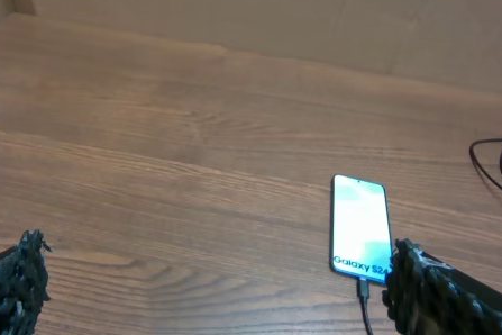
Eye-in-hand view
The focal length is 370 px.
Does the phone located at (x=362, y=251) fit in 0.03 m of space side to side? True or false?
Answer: false
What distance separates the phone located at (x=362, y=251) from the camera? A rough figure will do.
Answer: 45 cm
